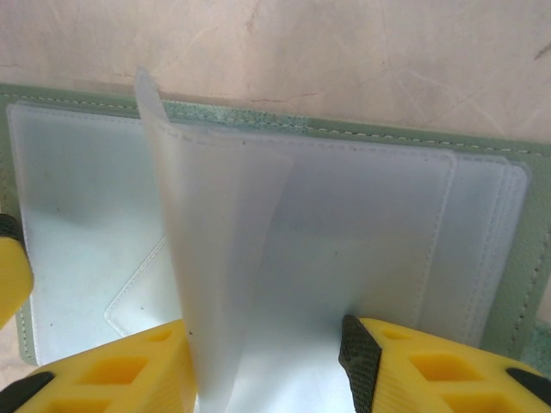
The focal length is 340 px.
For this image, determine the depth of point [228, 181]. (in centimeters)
8.7 cm

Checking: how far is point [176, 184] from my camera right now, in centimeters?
9.1 cm

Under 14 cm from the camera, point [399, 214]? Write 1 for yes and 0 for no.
1

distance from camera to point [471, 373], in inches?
2.4 in

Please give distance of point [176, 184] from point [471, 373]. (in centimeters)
7.8 cm

